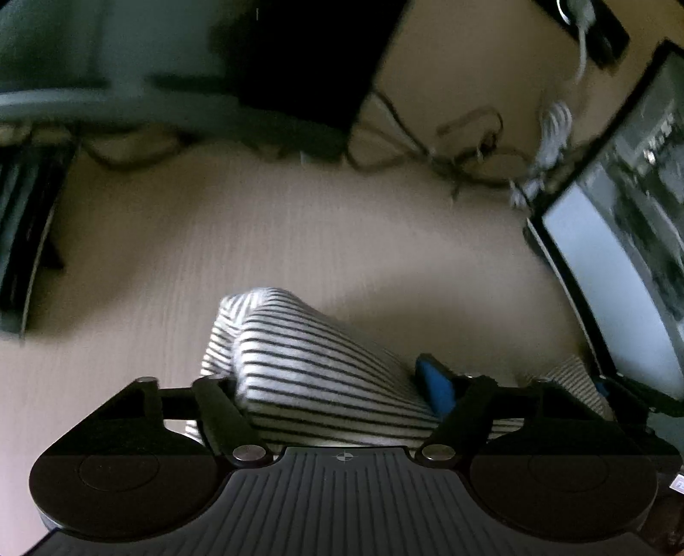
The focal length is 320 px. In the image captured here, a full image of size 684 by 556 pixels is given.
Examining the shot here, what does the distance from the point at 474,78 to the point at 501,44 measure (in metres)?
0.06

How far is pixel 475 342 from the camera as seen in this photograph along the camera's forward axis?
0.25m

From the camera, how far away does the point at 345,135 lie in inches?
6.07

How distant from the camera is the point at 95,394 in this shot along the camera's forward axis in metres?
0.12

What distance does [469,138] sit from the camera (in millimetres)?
360

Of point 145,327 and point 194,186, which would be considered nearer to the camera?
point 145,327

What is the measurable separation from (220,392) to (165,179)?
0.686 ft

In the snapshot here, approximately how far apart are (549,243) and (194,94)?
0.45 m

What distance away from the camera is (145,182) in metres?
0.22

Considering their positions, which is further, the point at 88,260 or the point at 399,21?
the point at 88,260

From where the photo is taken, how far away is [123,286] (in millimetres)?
163

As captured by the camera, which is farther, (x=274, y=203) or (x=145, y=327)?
(x=274, y=203)

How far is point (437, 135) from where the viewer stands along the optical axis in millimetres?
356

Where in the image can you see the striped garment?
[308, 364]

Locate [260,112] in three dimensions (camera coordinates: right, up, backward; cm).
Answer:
(-4.0, 8.2, -14.0)

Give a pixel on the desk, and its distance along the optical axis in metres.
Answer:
(171, 239), 0.197 metres

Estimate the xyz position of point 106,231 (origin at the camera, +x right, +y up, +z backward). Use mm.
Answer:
(-164, 33, -178)

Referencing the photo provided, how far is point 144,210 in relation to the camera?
7.91 inches

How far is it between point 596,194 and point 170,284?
48.5 cm
